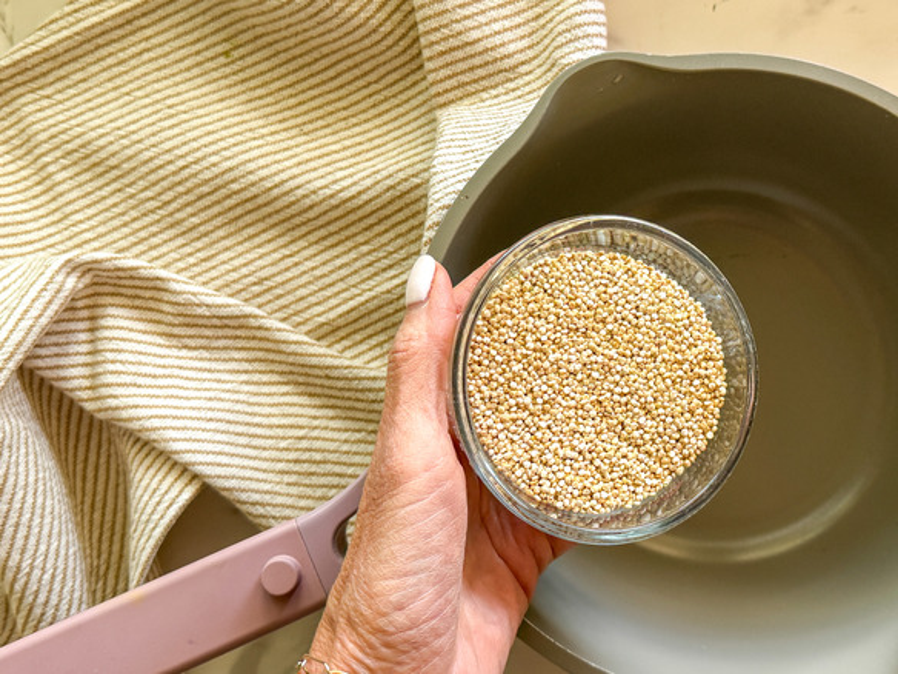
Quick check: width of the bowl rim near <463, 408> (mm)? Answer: 98
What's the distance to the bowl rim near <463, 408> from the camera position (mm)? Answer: 365
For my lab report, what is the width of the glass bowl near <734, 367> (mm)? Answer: 104
